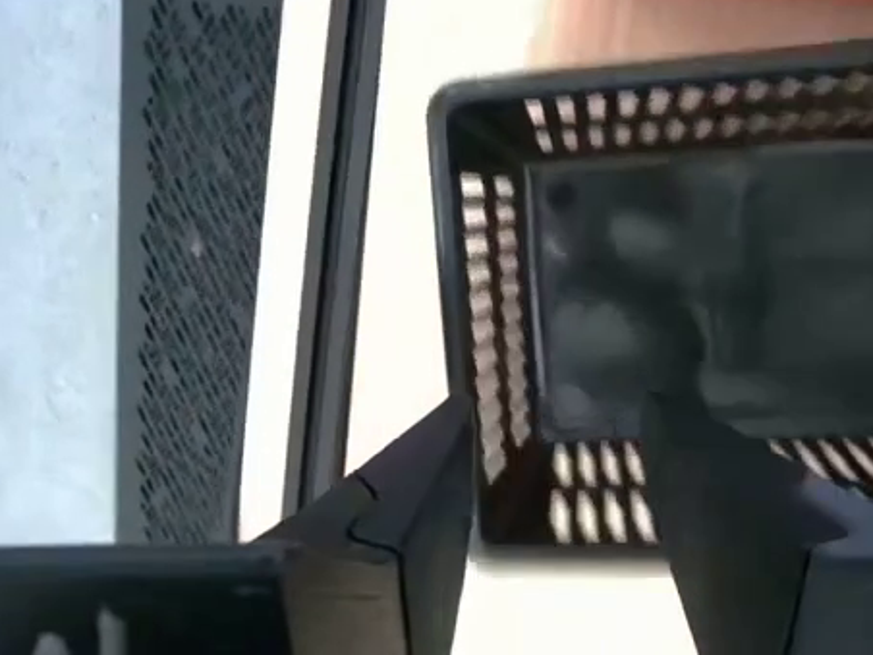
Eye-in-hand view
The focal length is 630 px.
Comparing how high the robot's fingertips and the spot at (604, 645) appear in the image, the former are higher.
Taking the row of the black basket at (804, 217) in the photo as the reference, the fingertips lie below it.
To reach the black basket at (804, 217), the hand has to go right.
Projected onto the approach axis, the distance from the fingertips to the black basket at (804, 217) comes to 3.2 in.
